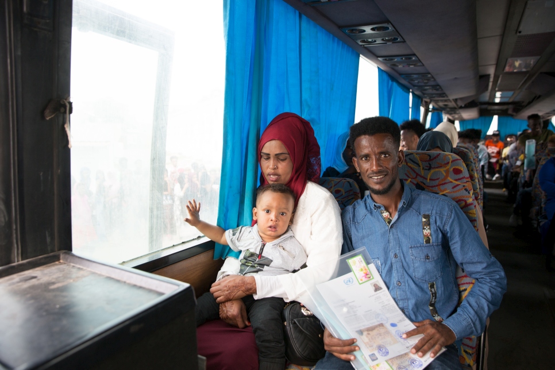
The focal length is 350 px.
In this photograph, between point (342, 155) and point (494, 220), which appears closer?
point (342, 155)

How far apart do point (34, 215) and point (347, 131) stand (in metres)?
2.89

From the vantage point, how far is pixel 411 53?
13.0 feet

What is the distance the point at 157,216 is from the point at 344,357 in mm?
1111

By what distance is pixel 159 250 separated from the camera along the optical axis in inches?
72.9

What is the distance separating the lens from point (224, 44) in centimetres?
195

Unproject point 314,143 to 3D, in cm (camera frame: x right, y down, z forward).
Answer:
(23, -26, 218)

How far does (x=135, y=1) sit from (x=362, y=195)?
2.30m

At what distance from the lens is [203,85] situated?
2002 mm

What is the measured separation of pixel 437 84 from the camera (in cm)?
596

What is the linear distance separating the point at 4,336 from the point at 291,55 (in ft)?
7.40

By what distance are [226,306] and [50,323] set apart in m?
1.07

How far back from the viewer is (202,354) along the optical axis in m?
1.50

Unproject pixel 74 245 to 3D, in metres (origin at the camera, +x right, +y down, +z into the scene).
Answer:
(-0.85, 0.25, 1.49)

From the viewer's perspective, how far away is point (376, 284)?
162cm

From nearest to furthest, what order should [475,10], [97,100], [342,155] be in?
1. [97,100]
2. [475,10]
3. [342,155]

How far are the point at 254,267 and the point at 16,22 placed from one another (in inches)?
54.0

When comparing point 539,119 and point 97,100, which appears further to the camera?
point 539,119

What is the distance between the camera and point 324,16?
9.20 ft

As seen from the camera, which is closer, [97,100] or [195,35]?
[97,100]

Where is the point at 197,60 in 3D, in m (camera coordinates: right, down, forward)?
(-0.44, -0.68, 1.95)

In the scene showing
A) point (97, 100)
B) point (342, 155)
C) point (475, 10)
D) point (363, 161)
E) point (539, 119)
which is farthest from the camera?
point (539, 119)

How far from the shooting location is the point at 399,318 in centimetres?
152
